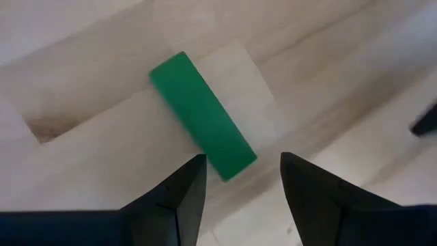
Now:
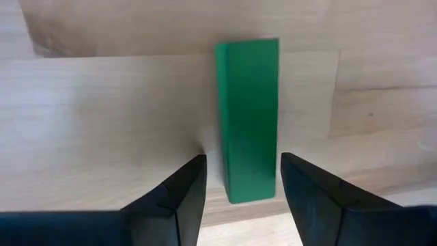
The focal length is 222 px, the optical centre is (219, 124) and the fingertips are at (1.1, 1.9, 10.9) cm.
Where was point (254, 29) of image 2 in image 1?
[167, 50]
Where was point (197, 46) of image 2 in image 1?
[139, 81]
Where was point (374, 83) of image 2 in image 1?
[282, 44]
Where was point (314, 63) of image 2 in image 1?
[227, 54]
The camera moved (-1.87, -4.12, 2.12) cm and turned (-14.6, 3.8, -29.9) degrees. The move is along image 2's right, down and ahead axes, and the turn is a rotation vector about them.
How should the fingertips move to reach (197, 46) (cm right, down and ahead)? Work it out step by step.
Match in image 1: (139, 81)
Lens distortion: small
With the camera's turn undone = (139, 81) rotated by (14.6, -3.8, 29.9) degrees = (165, -26)
Disparity in y = -26 − 46 = -72 px
Pixels from centre = -26 − 124 = -150 px
Depth = (focal length × move down − pixels from centre × move ahead) / disparity = (222 × (-4.12) − (-150) × 2.12) / (-72) = (-914.64 − (-318)) / (-72) = -596.64 / (-72) = 8.3 cm
Right of the camera = (x − centre x) × depth / focal length = (197 − 219) × 8.3 / 222 = -0.8 cm
Down from the camera = (y − centre y) × depth / focal length = (46 − 124) × 8.3 / 222 = -2.9 cm
Offset = (right, down, depth) − fingertips = (-0.8, -2.9, 8.3) − (1.1, 1.9, 10.9) = (-1.9, -4.8, -2.6) cm
Between the fingers? no
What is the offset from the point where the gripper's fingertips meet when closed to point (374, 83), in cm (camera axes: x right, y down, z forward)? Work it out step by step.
Match in image 1: (282, 44)
Lens distortion: small
With the camera's turn undone = (282, 44) rotated by (14.6, -3.8, 29.9) degrees = (322, 23)
Disparity in y = 23 − 83 = -60 px
Pixels from centre = 23 − 124 = -101 px
Depth = (focal length × move down − pixels from centre × move ahead) / disparity = (222 × (-4.12) − (-101) × 2.12) / (-60) = (-914.64 − (-214.12)) / (-60) = -700.52 / (-60) = 11.7 cm
Right of the camera = (x − centre x) × depth / focal length = (374 − 219) × 11.7 / 222 = 8.2 cm
Down from the camera = (y − centre y) × depth / focal length = (83 − 124) × 11.7 / 222 = -2.2 cm
Offset = (right, down, depth) − fingertips = (8.2, -2.2, 11.7) − (1.1, 1.9, 10.9) = (7.1, -4.1, 0.8) cm
Between the fingers? no
